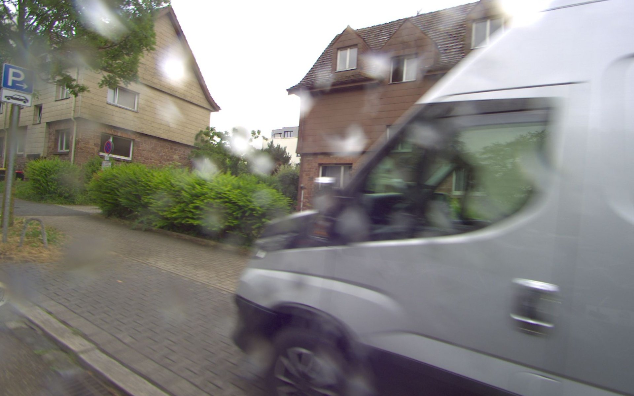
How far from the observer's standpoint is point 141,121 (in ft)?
62.8

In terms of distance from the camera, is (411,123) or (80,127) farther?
(80,127)

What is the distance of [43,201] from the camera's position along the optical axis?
1348 cm

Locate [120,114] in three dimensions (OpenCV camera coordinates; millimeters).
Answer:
(-10985, -4960, 18086)

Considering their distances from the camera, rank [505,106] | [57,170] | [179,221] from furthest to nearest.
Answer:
1. [57,170]
2. [179,221]
3. [505,106]

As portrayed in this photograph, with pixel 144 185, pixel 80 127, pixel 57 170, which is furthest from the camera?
pixel 80 127

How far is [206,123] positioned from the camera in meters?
23.2

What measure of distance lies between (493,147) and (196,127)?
76.6 ft

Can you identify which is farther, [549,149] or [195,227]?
[195,227]

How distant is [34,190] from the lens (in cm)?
1420

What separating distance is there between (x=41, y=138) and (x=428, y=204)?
23807mm

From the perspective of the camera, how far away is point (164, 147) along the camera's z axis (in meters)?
20.7

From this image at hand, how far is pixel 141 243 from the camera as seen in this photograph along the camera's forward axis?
732 centimetres

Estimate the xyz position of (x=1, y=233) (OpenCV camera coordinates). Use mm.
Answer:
(-6068, 495, 6247)

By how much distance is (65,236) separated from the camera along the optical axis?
23.3ft

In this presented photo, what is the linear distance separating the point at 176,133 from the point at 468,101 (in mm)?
22300

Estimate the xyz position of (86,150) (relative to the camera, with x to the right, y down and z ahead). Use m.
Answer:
(-12.06, -2.81, 16.91)

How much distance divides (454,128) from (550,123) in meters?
0.43

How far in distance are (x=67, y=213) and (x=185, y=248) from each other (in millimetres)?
6423

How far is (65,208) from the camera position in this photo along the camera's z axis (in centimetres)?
1253

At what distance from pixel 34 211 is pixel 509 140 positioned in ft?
44.2

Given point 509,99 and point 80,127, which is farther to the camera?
point 80,127

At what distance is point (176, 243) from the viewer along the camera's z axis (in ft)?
25.6
